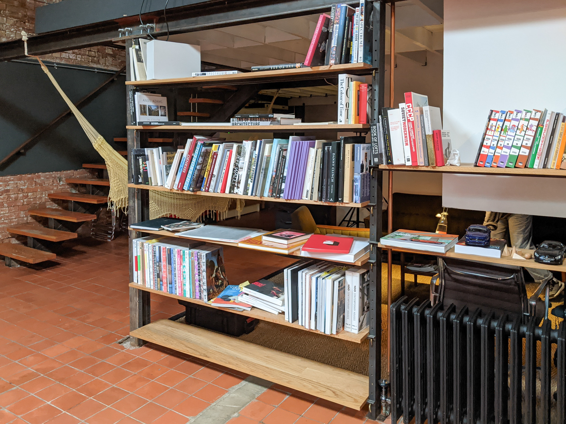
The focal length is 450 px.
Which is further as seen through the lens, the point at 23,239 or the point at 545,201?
the point at 23,239

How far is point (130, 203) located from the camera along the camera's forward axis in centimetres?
309

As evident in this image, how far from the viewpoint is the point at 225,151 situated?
260 cm

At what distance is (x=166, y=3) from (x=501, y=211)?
2.13 metres

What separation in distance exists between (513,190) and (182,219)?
2068mm

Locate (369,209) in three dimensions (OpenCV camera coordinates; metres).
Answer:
(0.43, -0.01, 2.25)

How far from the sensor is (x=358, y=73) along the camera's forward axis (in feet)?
7.14

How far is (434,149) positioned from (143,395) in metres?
2.00

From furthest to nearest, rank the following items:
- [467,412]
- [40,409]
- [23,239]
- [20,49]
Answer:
[23,239] > [20,49] > [40,409] > [467,412]

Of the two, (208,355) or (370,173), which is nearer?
(370,173)

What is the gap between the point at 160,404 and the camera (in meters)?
2.42

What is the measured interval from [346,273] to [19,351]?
228 cm

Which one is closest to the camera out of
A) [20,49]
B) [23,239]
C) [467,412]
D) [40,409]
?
[467,412]

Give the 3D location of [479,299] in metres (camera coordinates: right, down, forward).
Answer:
(1.02, 0.46, 2.34)

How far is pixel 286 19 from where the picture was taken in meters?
3.39

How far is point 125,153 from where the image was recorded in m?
5.95

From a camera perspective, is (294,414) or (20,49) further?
(20,49)

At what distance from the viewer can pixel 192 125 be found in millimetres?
2695

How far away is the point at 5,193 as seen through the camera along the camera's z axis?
17.4ft

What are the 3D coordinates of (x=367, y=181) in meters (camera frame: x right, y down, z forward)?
(0.42, -0.15, 2.22)

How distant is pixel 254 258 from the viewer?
5.38 metres

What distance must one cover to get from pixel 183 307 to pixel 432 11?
2882 millimetres

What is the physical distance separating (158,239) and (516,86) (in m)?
2.29
